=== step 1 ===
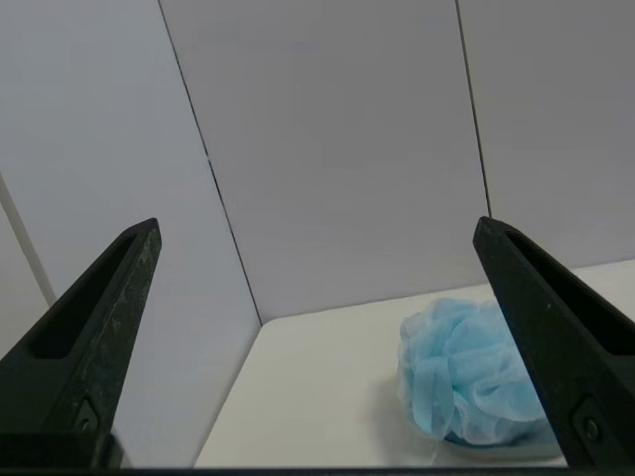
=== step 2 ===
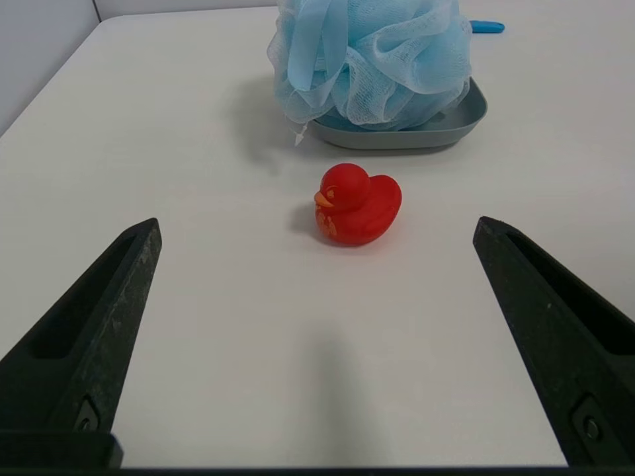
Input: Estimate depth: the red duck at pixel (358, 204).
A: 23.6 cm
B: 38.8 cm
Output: A
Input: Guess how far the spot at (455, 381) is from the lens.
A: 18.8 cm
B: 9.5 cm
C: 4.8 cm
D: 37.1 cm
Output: A
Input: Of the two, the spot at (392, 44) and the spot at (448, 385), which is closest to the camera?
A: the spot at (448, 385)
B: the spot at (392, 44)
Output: A
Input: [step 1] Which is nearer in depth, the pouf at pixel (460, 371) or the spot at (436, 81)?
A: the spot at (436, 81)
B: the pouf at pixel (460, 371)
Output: B
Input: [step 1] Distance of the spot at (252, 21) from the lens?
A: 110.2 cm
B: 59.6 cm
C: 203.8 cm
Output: B
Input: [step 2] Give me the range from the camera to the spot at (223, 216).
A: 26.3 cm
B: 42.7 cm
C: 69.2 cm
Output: A
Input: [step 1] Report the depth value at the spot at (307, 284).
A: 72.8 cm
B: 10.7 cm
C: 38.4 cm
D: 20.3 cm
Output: A
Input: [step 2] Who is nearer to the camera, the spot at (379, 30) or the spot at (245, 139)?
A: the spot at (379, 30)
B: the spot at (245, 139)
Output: A
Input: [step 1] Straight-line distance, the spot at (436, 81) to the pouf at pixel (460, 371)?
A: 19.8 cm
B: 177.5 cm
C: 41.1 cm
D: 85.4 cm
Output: C
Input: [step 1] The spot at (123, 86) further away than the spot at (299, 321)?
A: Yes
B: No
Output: B
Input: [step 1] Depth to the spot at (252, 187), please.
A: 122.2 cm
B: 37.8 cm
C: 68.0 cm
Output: C
